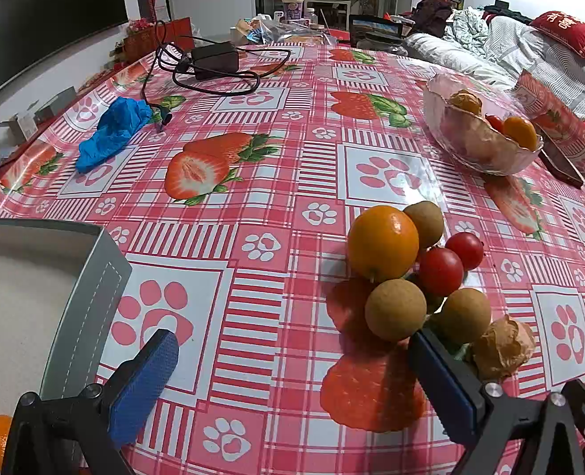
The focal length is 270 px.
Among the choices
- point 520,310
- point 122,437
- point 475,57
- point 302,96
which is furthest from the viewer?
point 475,57

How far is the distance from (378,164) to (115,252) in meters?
0.180

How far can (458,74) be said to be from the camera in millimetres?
415

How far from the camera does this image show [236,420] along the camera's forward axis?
8.8 cm

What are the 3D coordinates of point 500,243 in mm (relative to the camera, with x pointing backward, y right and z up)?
(-145, 140, -1)

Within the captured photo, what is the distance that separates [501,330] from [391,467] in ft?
0.248

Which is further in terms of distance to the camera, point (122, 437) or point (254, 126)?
point (254, 126)

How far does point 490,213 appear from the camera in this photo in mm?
163

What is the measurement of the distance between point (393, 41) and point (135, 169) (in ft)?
2.601

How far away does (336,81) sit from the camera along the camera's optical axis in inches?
12.09

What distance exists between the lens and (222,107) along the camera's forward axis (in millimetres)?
255

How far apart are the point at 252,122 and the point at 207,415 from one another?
226 mm

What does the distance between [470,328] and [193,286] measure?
0.430 ft

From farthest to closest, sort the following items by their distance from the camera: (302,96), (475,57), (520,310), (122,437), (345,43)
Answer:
(475,57) → (345,43) → (302,96) → (520,310) → (122,437)

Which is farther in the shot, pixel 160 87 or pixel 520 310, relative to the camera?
pixel 160 87

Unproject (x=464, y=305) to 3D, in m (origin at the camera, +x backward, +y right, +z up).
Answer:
(-0.096, 0.073, -0.028)

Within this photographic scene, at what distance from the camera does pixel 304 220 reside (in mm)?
154

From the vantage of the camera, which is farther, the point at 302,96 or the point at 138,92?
the point at 138,92

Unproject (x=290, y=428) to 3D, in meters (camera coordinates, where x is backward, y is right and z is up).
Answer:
(-0.087, -0.001, -0.074)

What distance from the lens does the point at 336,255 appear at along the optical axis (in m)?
0.139

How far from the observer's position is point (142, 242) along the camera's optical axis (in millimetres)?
146

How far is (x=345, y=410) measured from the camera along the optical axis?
0.091m

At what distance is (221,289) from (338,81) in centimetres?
30.4
